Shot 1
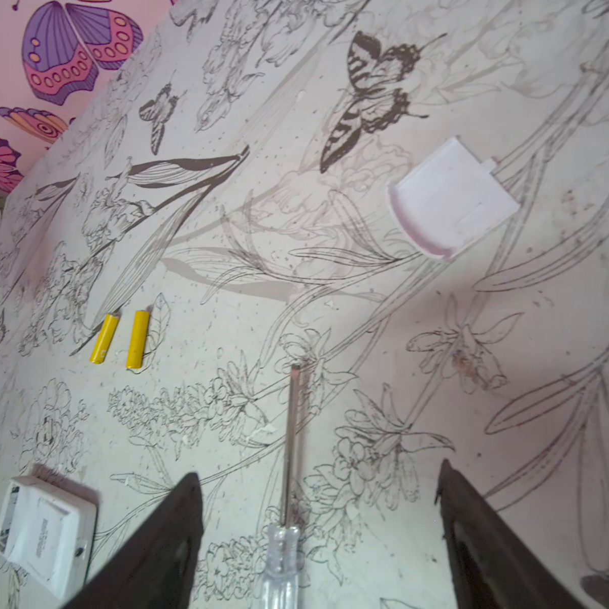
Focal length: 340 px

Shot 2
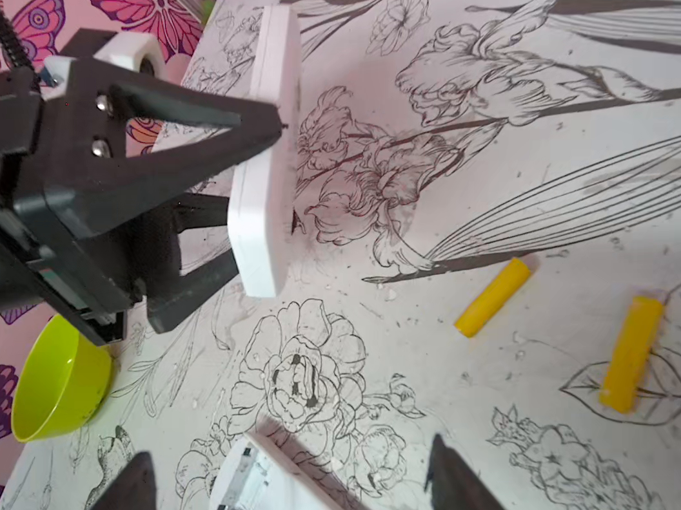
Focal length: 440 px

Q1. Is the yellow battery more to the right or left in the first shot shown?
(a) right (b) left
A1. b

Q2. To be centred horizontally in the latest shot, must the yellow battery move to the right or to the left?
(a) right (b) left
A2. b

